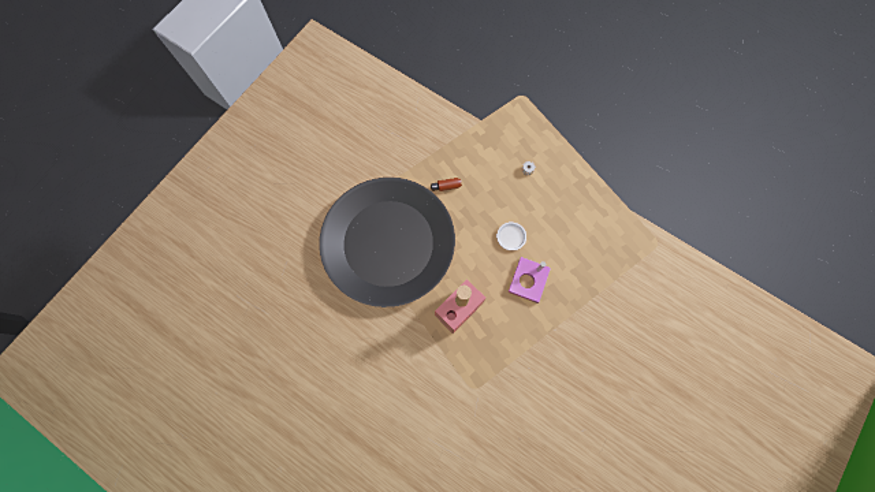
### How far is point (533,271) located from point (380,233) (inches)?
11

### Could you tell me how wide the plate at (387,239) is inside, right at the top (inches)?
9

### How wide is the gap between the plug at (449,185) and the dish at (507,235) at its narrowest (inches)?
4

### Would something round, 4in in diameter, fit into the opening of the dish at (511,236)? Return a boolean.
False

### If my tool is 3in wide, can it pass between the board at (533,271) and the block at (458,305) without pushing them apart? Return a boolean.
False

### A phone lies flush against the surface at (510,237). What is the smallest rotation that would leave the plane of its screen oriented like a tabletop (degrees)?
1

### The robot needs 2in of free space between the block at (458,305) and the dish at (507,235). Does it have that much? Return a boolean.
True

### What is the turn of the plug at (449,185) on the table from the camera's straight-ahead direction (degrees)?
80

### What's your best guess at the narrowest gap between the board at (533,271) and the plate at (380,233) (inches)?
4

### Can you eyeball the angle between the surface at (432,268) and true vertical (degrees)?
63

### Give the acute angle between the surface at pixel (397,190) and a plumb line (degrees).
62

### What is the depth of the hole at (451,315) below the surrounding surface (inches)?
1

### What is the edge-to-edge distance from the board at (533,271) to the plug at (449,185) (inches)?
6

